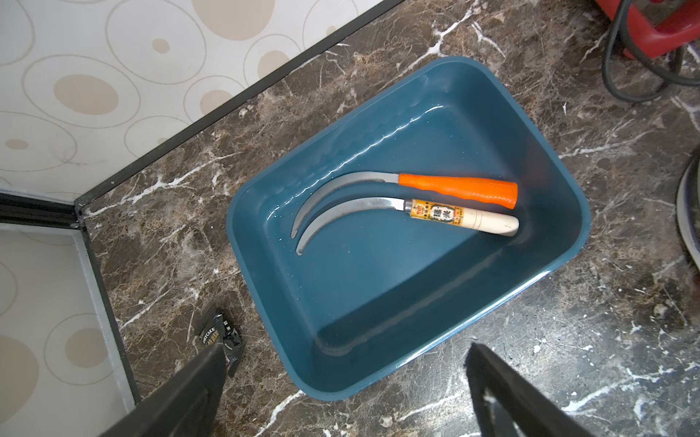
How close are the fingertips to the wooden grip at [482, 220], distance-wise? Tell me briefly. It measures 26.4 cm.
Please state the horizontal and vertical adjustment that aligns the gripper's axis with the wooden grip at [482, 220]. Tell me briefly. Move 16.4 cm right and 4.9 cm down.
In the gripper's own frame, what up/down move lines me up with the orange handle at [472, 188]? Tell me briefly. You'd move 2.1 cm down.
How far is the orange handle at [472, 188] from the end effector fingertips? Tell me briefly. Approximately 27.9 cm.
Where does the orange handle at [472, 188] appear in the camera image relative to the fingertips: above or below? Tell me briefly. In the camera image, the orange handle at [472, 188] is above the fingertips.
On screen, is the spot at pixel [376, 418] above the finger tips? No.
